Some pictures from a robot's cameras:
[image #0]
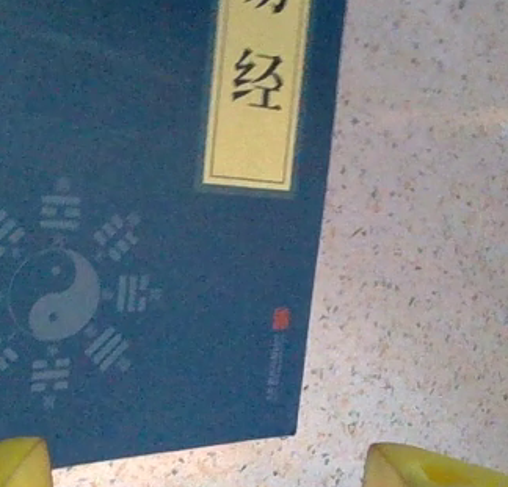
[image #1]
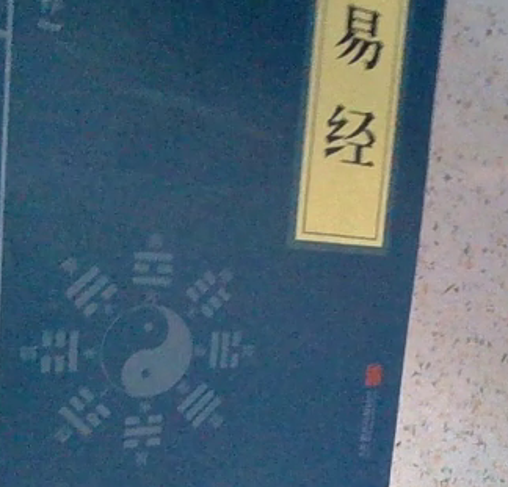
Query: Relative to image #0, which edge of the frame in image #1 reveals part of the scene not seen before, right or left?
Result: left
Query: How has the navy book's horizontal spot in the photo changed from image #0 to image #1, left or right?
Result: right
